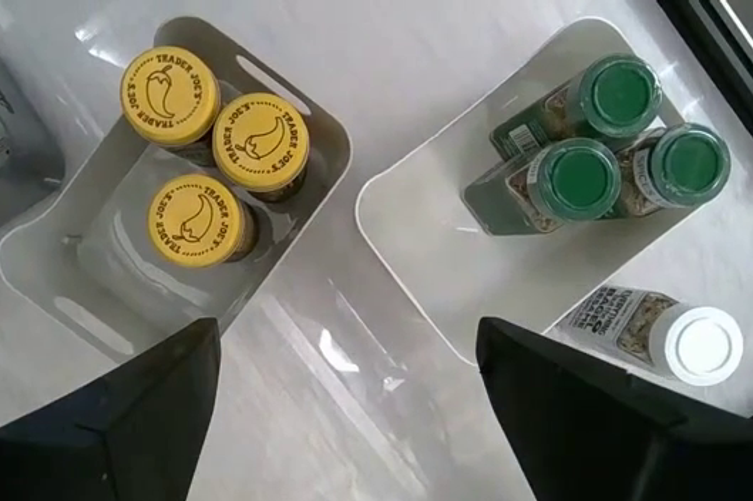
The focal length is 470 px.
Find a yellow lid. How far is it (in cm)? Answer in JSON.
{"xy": [170, 87], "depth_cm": 23.7}
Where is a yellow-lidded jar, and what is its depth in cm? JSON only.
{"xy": [202, 222], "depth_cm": 24.0}
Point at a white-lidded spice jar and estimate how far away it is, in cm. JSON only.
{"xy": [679, 339], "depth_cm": 25.3}
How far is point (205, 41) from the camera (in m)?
0.290
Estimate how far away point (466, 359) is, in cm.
28.8
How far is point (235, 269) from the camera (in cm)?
34.9
